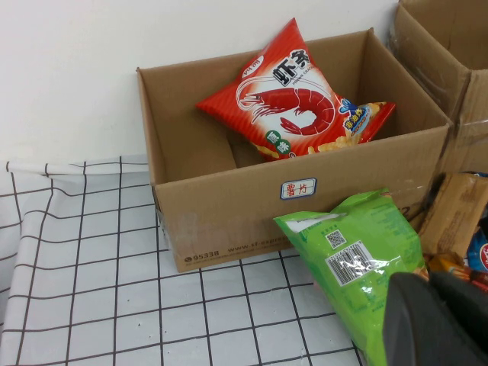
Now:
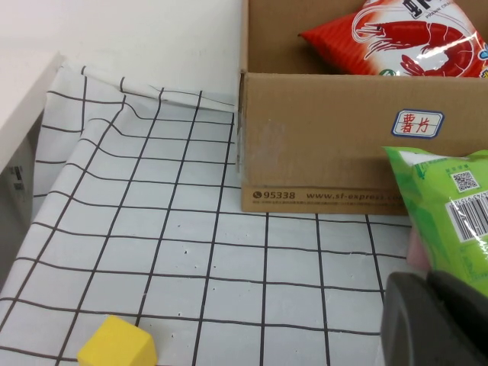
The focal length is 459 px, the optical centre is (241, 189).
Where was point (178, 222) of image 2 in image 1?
[126, 296]
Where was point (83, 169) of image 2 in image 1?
[32, 266]
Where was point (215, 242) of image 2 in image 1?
[161, 308]
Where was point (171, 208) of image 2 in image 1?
[118, 284]
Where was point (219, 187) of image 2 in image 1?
[155, 252]
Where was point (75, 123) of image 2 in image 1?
[12, 217]
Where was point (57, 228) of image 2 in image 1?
[25, 329]
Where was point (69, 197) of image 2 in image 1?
[27, 297]
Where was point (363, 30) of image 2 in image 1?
[246, 100]
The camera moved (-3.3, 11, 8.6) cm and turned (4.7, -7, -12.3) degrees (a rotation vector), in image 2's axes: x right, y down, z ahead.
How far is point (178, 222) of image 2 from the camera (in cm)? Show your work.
In image 1: (126, 296)
Lens distortion: small
With the camera's turn undone = (126, 296) rotated by (-4.7, 7, 12.3) degrees = (158, 312)
Parallax in y = 312 - 222 = 90 px
Pixels from centre = 312 - 189 = 123 px
Depth = (focal length * move down - pixels from centre * move ahead) / parallax = (459 * 11 - 123 * 8.6) / 90 = (5049 - 1057.8) / 90 = 3991.2 / 90 = 44.3 cm
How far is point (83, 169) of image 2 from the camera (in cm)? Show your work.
In image 1: (32, 266)
Lens distortion: small
With the camera's turn undone = (32, 266) rotated by (-4.7, 7, 12.3) degrees = (79, 261)
Parallax in y = 261 - 169 = 92 px
Pixels from centre = 261 - 189 = 72 px
Depth = (focal length * move down - pixels from centre * move ahead) / parallax = (459 * 11 - 72 * 8.6) / 92 = (5049 - 619.2) / 92 = 4429.8 / 92 = 48.1 cm
